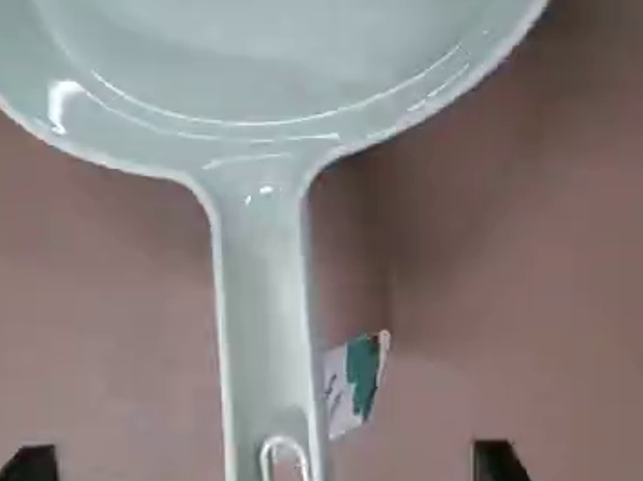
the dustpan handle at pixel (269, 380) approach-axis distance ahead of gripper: 2.0 in
